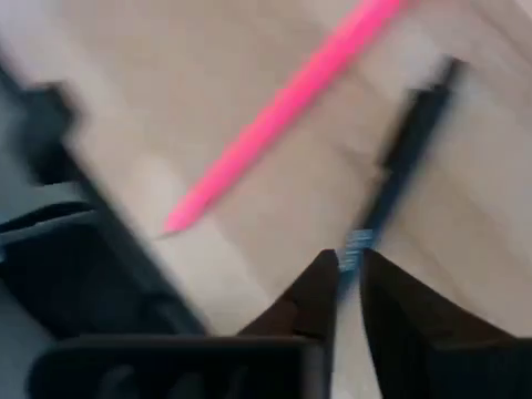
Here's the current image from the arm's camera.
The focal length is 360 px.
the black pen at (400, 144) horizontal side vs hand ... right
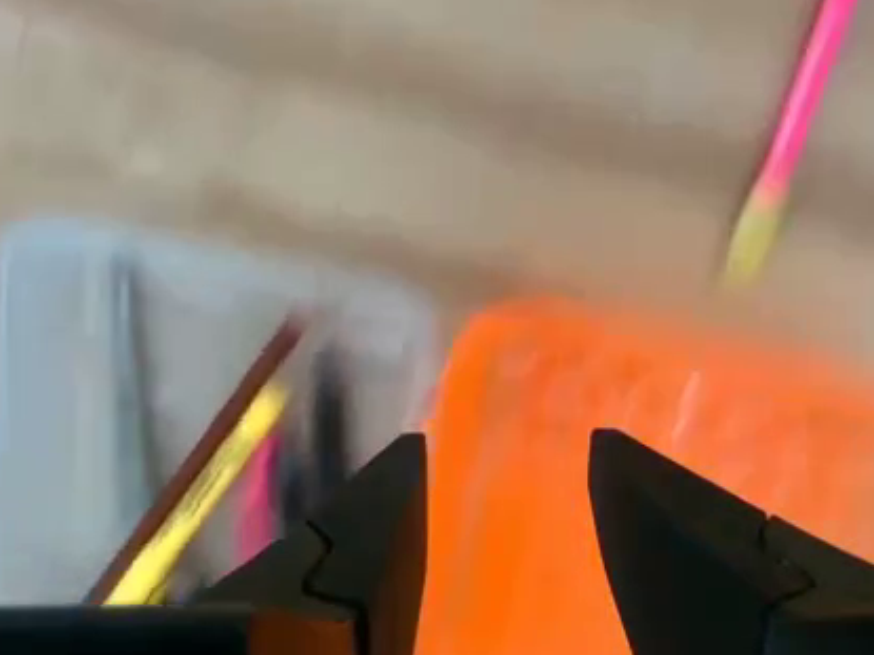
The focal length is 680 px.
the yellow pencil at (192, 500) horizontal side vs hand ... left
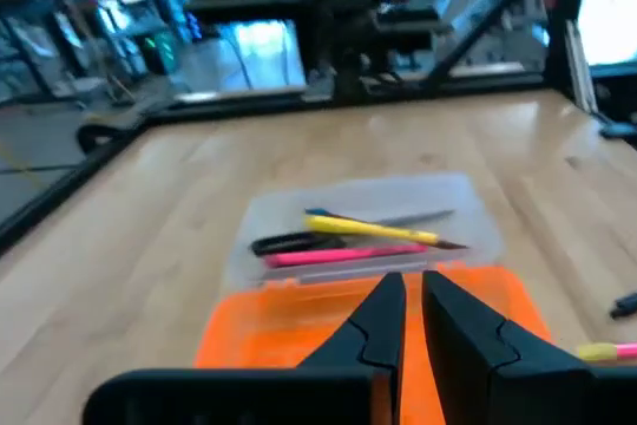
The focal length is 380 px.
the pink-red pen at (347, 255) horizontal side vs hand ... left
